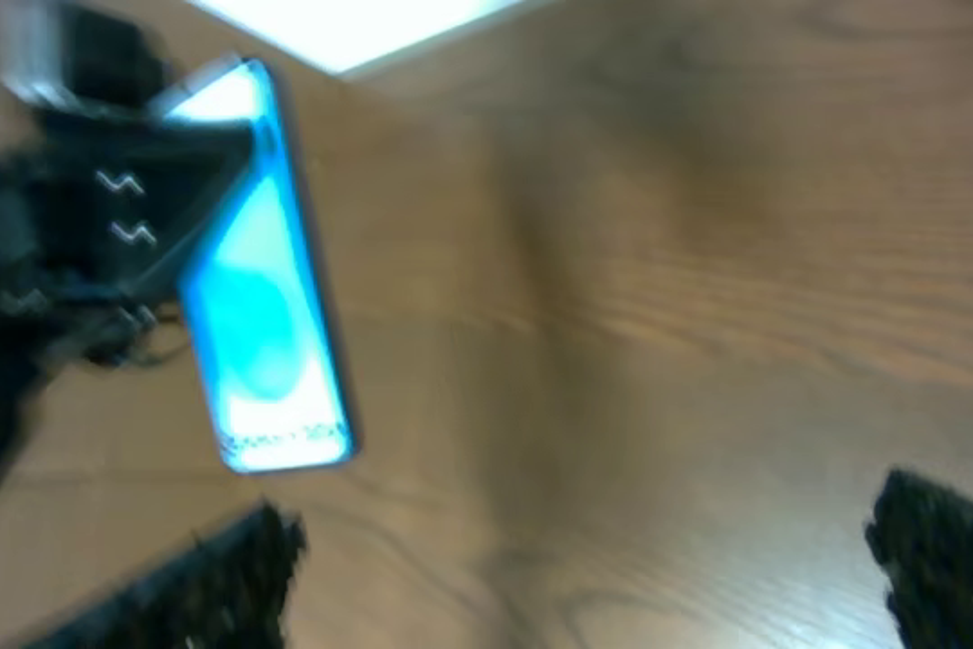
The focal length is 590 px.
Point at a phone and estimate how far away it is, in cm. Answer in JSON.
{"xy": [254, 291], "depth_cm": 23.1}
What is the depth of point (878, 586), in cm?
33.1
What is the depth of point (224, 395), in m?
0.249
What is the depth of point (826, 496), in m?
0.357
